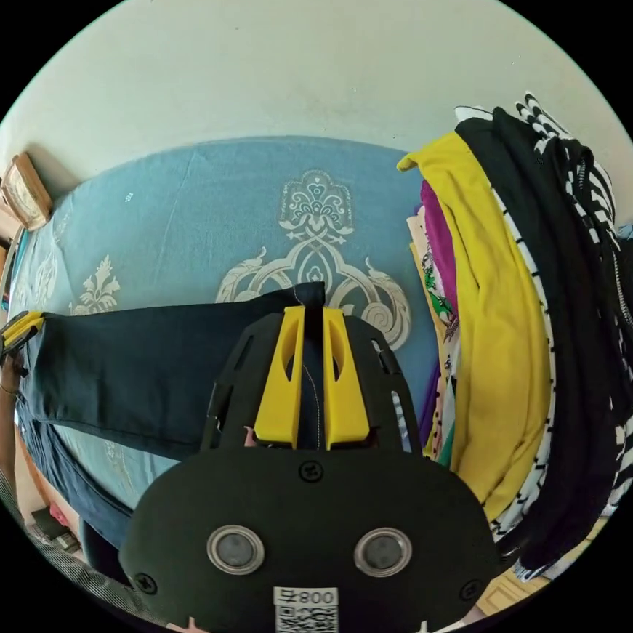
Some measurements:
distance from camera to the spot at column 237, row 315	24 cm
depth margin the spot at column 326, row 224 over the spot at column 224, row 332	4 cm
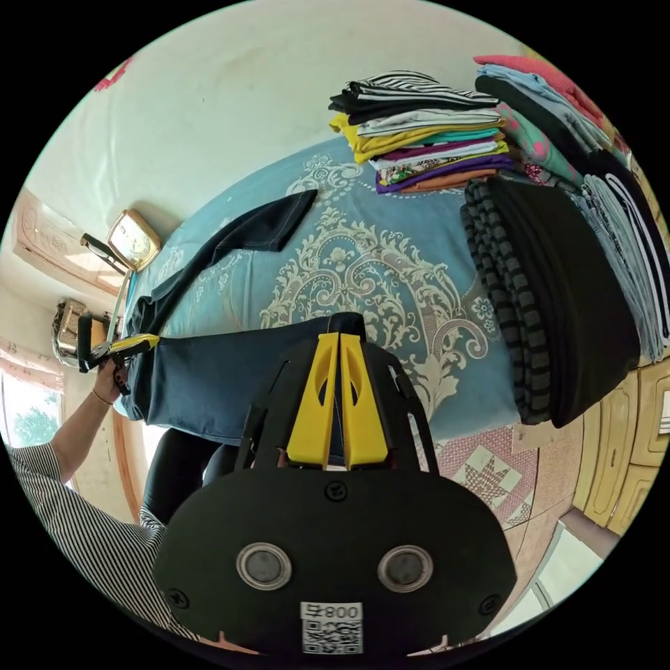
distance from camera to the spot at column 484, row 366	23 cm
depth margin the spot at column 333, row 293 over the spot at column 504, row 350	12 cm
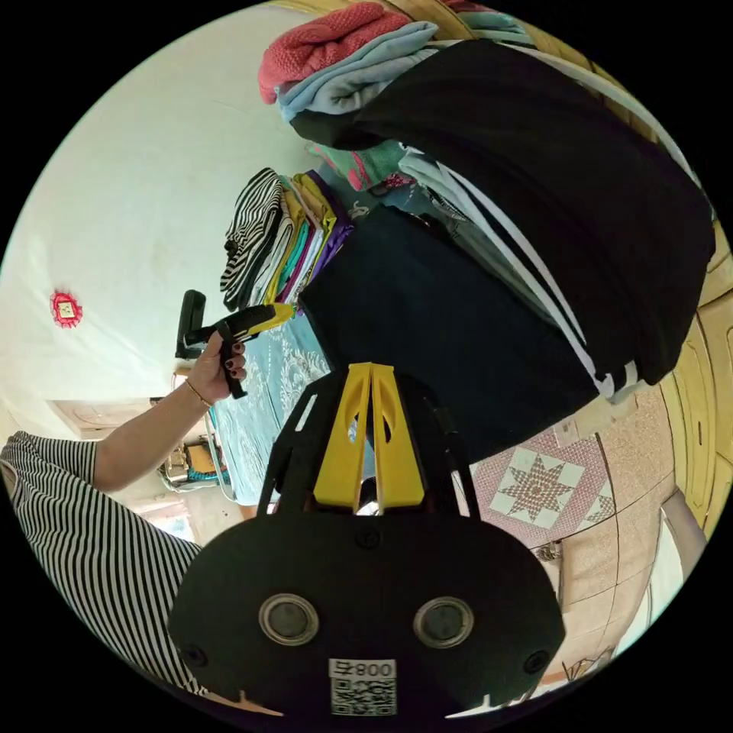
distance from camera to the spot at column 531, row 443	66 cm
depth margin the spot at column 330, row 277 over the spot at column 555, row 366	15 cm
